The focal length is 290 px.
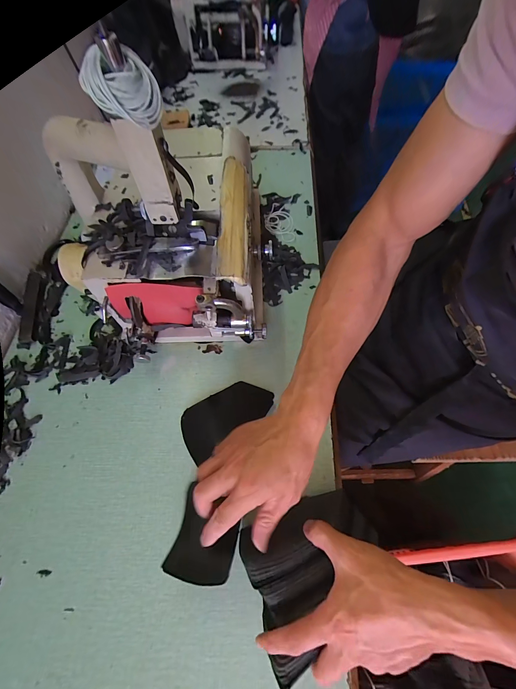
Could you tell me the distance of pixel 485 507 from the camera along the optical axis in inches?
44.27

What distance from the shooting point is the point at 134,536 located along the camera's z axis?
372mm

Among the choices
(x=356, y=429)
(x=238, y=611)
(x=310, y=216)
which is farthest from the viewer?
(x=310, y=216)

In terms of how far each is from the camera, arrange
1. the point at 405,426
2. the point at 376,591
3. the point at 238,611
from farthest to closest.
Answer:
the point at 405,426
the point at 238,611
the point at 376,591

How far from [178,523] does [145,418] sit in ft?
0.50

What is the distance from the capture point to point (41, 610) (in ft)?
1.13

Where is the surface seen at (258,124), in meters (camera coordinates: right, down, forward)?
(0.001, -0.681, 0.894)

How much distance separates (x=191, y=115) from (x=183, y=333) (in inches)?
37.47

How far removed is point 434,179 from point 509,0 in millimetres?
97

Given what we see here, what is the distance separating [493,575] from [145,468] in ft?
3.36

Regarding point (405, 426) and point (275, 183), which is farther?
point (275, 183)

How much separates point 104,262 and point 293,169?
59.9 cm

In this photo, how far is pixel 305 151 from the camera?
0.78 meters

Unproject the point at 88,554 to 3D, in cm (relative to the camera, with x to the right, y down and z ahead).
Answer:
(-21.5, 26.6, 36.6)

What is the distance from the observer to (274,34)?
44.56 inches

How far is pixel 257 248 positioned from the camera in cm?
52.8

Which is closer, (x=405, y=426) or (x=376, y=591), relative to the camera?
(x=376, y=591)

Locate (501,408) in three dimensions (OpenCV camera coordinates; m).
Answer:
(0.292, 0.077, 0.346)

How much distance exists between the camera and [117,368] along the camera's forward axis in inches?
18.66

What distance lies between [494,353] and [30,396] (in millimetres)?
634

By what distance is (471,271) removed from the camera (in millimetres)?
249

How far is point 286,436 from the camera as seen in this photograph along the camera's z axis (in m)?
0.29

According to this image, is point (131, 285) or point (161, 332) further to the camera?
point (161, 332)
